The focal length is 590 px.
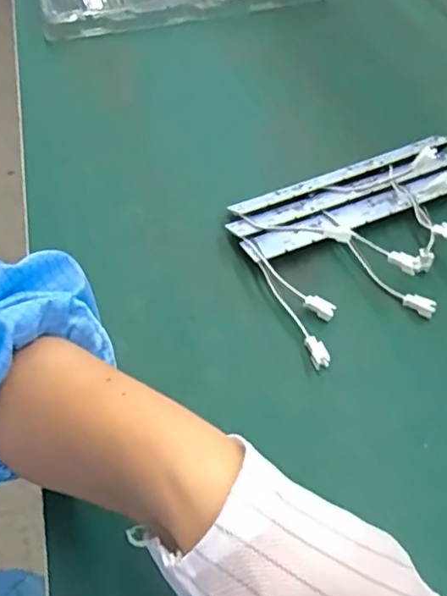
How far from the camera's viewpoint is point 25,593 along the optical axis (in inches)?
18.77

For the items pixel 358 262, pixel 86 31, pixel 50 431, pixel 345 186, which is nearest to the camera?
pixel 50 431

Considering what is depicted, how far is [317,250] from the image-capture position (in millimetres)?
402

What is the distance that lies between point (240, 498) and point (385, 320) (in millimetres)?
212

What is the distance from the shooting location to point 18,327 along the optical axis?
9.58 inches

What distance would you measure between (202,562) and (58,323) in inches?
4.89

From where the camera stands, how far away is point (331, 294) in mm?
388

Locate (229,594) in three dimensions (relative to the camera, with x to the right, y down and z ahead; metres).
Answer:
(0.002, 0.094, 0.197)

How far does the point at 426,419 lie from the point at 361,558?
15.0cm

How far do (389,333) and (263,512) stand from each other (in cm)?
20.2

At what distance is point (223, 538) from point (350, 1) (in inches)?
23.84

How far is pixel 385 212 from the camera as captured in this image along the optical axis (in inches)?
16.78

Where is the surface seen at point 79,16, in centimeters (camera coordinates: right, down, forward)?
(-15.1, -29.4, 58.8)

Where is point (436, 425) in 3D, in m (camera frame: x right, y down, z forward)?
(0.117, 0.069, 0.337)

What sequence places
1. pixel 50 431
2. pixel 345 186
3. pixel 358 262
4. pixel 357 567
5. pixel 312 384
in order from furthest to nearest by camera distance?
pixel 345 186, pixel 358 262, pixel 312 384, pixel 50 431, pixel 357 567

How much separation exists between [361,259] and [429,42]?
311mm

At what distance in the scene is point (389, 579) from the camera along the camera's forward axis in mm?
206

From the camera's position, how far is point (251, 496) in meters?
0.203

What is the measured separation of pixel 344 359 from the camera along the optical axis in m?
0.362

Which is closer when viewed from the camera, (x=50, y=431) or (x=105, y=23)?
(x=50, y=431)

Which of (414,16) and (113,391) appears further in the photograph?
(414,16)

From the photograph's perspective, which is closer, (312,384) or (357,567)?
(357,567)

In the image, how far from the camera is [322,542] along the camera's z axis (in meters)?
0.205
